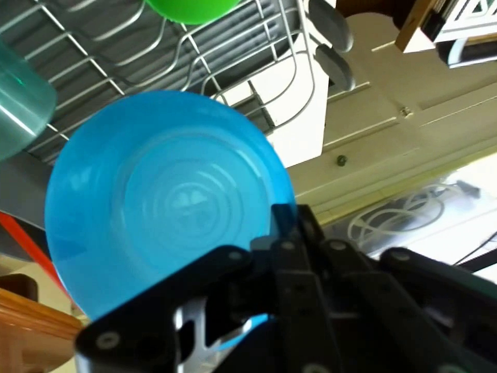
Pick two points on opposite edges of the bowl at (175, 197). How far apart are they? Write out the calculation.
Actual span ≈ 11.2 cm
Edge pixels: (47, 237), (265, 138)
Span in the image = sqrt((265 - 47)^2 + (237 - 138)^2) = 239 px
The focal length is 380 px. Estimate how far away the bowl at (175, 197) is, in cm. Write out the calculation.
Distance from the camera = focal length * actual span / span in the image = 380 * 11.2 / 239 = 17.8 cm
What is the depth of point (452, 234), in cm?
97.4
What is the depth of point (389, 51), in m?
1.277
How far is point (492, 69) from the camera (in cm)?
118.9
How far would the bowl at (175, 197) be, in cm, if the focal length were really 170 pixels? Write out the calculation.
Distance from the camera = focal length * actual span / span in the image = 170 * 11.2 / 239 = 8.0 cm
